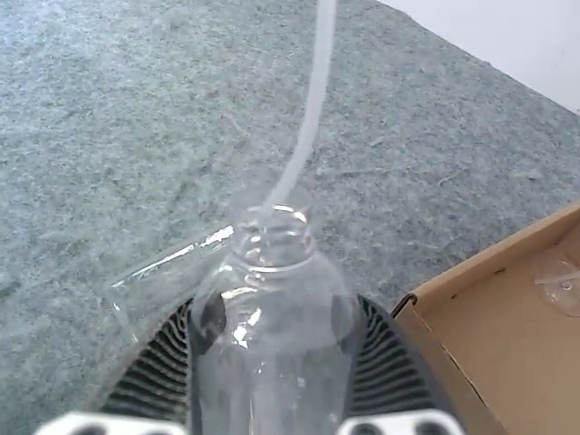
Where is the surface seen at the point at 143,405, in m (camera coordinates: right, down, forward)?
(-0.027, 0.036, 0.079)

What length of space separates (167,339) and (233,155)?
0.696 feet

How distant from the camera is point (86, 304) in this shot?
0.760 ft

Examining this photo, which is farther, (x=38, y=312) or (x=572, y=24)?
(x=572, y=24)

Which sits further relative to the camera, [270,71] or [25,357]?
[270,71]

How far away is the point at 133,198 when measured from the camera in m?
0.27

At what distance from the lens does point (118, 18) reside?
37.4cm

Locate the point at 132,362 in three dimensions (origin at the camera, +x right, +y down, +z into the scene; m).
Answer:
(-0.033, 0.031, 0.088)

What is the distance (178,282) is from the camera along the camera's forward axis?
0.24 metres

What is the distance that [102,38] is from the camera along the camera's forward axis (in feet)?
1.17

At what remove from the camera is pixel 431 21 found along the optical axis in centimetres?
42.5

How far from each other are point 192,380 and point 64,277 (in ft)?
0.61

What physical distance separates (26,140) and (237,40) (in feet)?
0.63

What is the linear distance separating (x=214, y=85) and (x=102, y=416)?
0.30 meters

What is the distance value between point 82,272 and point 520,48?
0.41 m

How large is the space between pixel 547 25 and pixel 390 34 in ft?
0.45

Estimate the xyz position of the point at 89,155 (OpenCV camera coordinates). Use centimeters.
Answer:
(-13.9, -4.2, 29.0)

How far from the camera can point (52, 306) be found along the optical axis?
0.23m

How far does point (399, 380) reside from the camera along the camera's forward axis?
8.5 centimetres

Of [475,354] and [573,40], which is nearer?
[475,354]

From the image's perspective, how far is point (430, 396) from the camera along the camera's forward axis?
0.256ft
